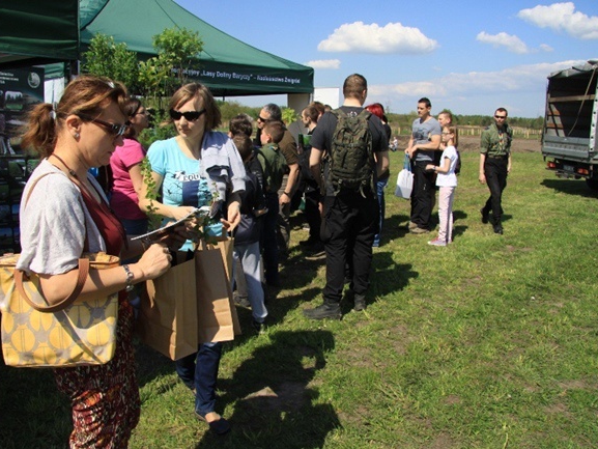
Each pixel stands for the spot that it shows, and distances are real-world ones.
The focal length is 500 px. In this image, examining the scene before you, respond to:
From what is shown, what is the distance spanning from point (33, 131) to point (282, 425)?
7.27 feet

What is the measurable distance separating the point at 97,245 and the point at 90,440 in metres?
0.68

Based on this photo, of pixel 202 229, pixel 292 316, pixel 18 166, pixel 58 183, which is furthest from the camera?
pixel 18 166

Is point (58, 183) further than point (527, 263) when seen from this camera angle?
No

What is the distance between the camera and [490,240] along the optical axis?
24.7 ft

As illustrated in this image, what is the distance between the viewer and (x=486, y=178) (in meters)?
8.08

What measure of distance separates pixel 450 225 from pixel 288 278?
2.73m

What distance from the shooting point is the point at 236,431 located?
300 cm

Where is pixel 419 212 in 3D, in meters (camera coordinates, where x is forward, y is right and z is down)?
(8.03, 1.91, -0.20)

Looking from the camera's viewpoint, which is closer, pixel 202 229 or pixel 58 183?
pixel 58 183

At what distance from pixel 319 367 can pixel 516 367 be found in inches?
58.5

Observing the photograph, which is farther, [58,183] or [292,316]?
[292,316]

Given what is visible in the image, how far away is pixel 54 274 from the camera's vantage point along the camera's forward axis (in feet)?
5.07

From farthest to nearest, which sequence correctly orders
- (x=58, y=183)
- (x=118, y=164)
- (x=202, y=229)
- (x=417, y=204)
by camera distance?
(x=417, y=204) → (x=118, y=164) → (x=202, y=229) → (x=58, y=183)

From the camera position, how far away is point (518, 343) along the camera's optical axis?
167 inches

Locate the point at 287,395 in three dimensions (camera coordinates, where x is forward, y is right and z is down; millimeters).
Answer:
(3437, -78, 1168)

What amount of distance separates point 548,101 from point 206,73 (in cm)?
1014

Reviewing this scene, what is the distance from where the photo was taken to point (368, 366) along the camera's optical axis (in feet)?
12.6

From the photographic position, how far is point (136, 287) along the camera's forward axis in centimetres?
460

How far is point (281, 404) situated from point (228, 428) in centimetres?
47

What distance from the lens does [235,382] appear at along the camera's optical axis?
11.6 feet

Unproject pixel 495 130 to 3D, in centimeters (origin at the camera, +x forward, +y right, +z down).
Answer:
(774, 300, -144)

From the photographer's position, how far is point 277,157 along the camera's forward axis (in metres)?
5.16
